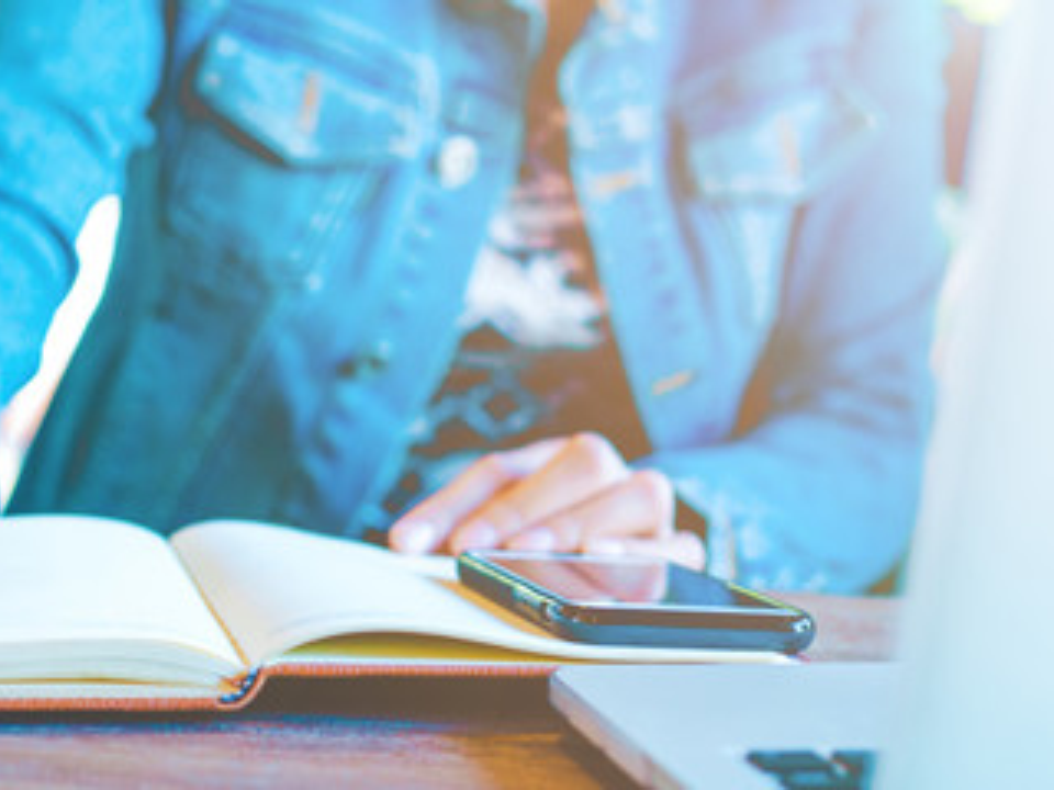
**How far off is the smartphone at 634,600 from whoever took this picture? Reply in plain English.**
About 0.451 meters from the camera.

